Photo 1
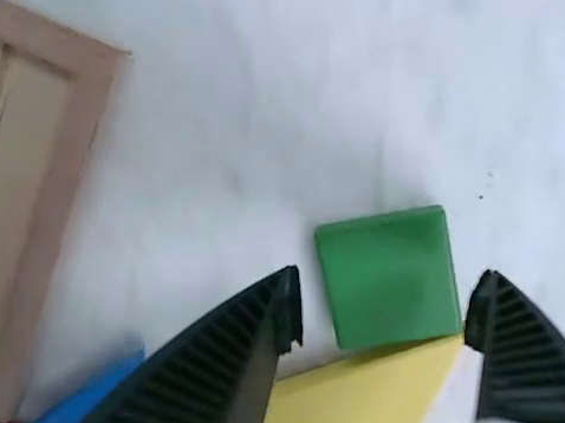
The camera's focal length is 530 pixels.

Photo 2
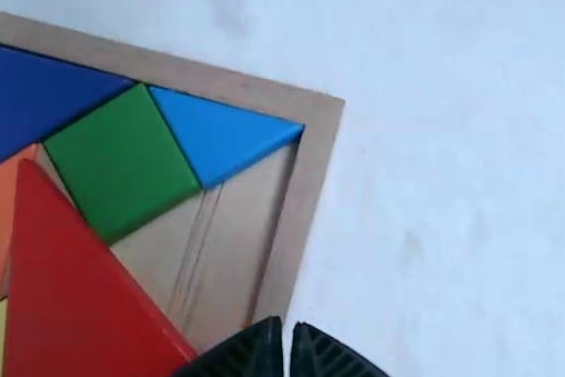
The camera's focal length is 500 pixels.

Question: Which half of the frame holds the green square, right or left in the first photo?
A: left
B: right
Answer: B: right

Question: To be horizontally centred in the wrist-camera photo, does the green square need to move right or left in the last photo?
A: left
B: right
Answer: B: right

